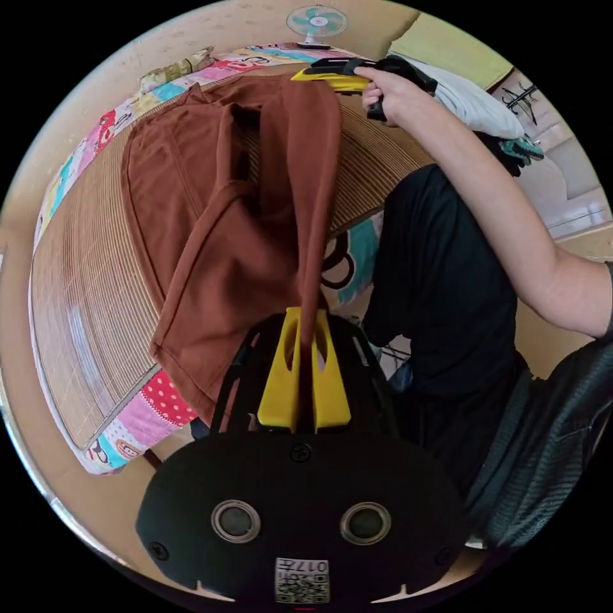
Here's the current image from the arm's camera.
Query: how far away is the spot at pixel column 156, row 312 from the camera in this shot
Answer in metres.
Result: Approximately 0.138 metres.
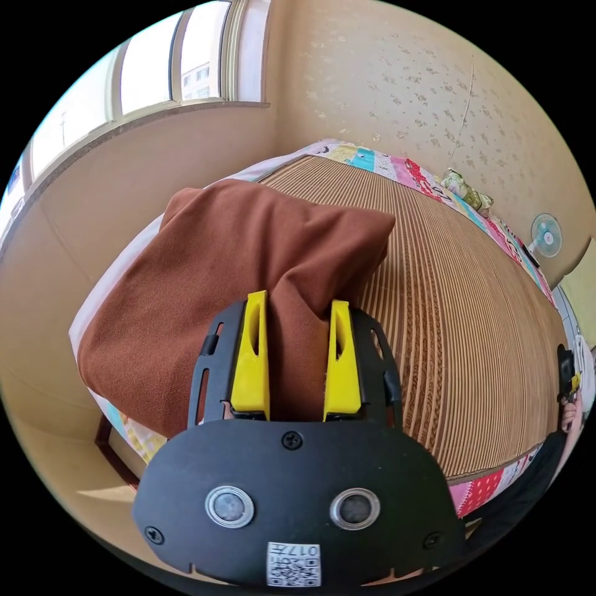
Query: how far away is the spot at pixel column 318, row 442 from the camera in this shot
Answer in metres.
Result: Approximately 0.045 metres.
